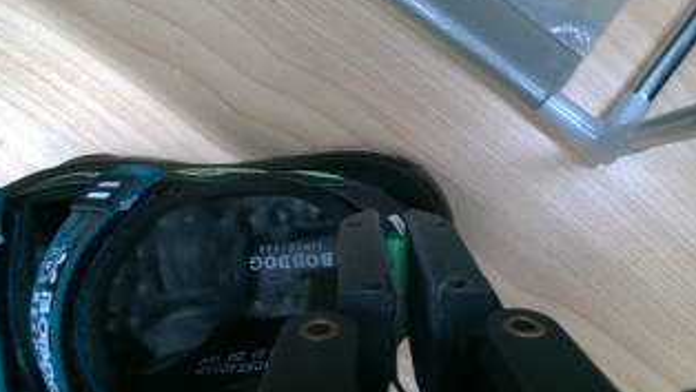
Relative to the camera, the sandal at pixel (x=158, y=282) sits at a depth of 16 centimetres.
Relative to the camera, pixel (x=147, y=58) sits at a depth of 19 centimetres.
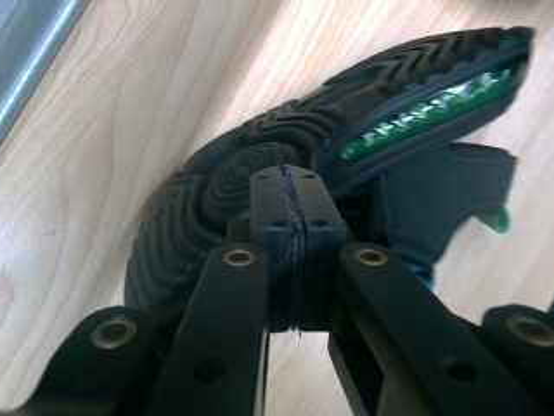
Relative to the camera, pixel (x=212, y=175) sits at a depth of 16 centimetres.
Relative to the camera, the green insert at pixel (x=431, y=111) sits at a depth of 14 centimetres.
